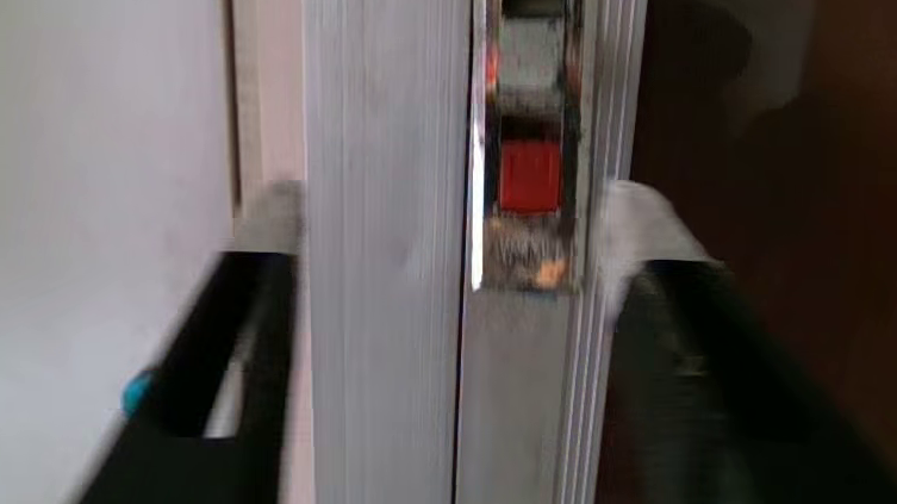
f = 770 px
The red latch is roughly 0.4 in across.
